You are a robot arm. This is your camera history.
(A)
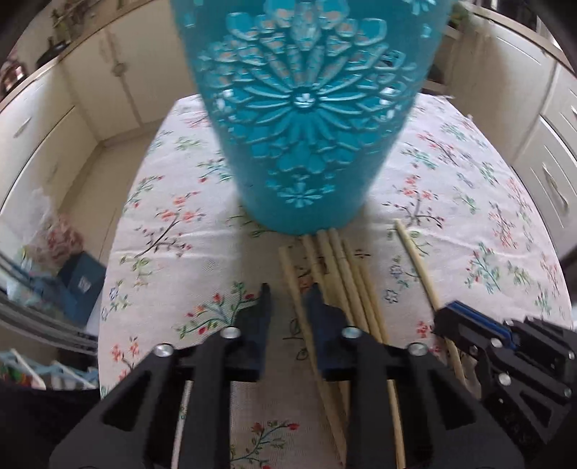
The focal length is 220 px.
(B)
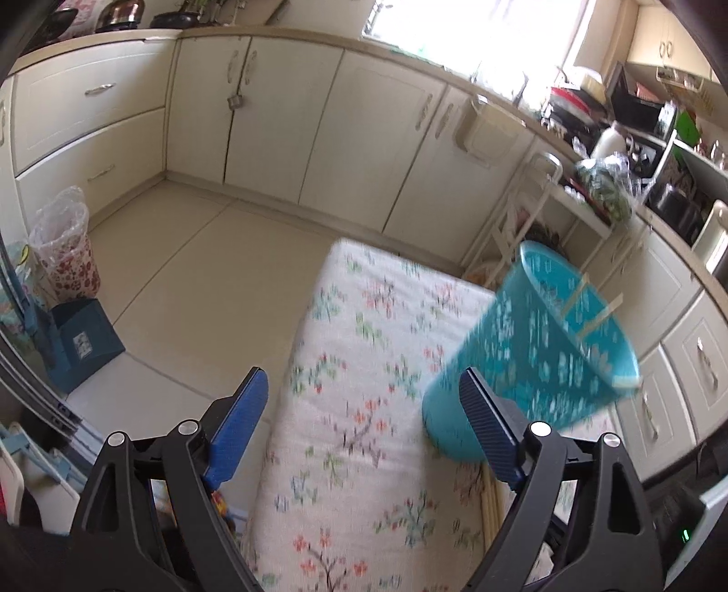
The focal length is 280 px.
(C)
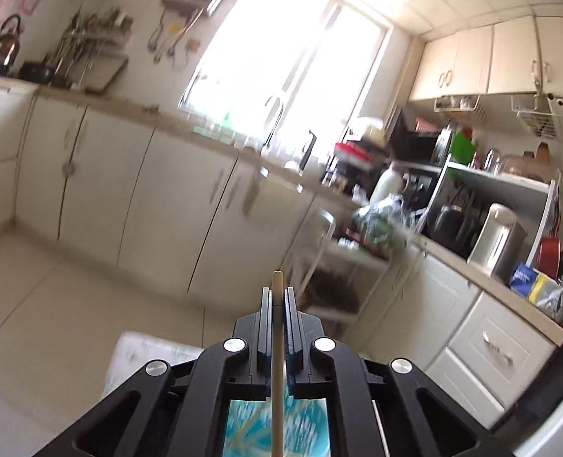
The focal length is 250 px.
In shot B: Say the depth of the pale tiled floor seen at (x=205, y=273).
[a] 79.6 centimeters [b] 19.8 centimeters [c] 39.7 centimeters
a
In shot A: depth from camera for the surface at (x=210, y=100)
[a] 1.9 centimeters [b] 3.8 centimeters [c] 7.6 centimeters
c
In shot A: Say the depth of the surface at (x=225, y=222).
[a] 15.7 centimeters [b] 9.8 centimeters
a
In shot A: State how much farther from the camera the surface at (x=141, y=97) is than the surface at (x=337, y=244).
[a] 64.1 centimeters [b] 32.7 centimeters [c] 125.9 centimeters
a
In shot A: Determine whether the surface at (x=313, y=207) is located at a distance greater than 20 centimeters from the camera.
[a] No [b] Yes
a
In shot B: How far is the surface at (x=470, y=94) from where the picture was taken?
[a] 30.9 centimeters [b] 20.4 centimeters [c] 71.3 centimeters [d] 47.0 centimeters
c
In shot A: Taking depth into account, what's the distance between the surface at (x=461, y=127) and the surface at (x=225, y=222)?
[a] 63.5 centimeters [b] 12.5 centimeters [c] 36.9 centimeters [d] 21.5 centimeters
c
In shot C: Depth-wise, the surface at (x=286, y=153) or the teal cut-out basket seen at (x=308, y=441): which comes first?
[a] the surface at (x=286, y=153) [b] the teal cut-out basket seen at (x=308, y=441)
b
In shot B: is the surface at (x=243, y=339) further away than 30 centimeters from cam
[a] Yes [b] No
a
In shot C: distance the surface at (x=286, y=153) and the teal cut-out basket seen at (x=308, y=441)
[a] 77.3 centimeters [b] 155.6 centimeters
b
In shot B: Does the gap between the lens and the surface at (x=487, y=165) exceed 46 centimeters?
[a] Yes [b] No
a
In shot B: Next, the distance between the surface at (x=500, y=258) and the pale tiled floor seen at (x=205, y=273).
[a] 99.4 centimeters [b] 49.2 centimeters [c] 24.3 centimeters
a
